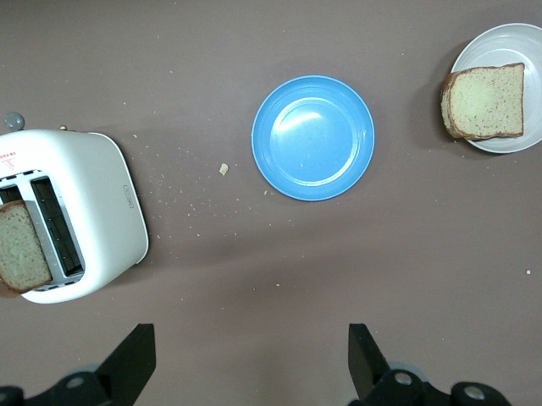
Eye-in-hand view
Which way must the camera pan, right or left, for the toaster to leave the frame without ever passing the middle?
right
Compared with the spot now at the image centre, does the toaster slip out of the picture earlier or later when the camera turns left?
later
